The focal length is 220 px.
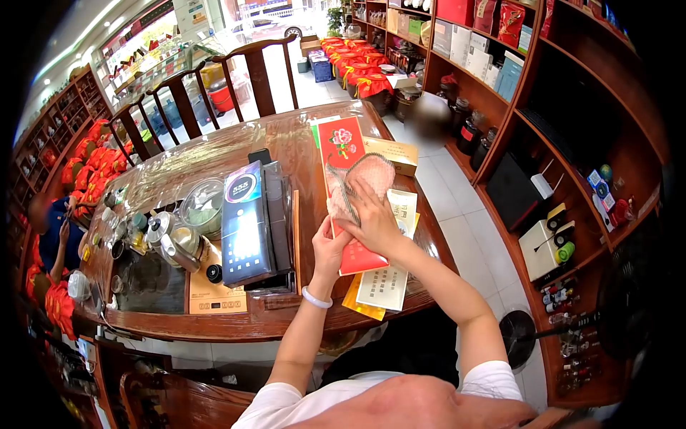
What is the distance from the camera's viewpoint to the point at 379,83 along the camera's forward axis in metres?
1.568

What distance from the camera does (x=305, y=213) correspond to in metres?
0.564

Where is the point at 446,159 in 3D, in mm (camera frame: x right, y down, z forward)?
(822, -426, 1547)

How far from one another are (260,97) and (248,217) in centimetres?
100.7

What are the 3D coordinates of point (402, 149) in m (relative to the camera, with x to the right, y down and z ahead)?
(0.179, -0.190, 0.610)

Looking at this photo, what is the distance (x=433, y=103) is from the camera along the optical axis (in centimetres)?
150.3

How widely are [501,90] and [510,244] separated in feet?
3.112

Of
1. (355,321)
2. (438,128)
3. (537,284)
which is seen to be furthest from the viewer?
(438,128)

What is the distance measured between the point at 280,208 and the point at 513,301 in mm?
1389

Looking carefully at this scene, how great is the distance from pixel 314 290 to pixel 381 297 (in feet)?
0.406

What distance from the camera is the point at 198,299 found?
467 millimetres

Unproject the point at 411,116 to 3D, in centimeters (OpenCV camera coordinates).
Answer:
(60.4, -84.0, 168.2)

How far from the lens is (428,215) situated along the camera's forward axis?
0.570 metres

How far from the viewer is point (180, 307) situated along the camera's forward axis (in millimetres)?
445

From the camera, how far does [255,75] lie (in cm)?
100.2

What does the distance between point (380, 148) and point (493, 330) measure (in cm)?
54.4

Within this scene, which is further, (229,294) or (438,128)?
(438,128)

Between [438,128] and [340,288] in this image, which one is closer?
[340,288]

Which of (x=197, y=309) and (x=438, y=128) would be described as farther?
(x=438, y=128)

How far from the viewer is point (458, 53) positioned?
41.48 inches

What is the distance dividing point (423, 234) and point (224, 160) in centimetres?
70.7

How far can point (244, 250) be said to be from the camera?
0.367 m

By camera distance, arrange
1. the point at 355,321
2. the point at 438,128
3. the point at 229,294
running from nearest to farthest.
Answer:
the point at 355,321, the point at 229,294, the point at 438,128
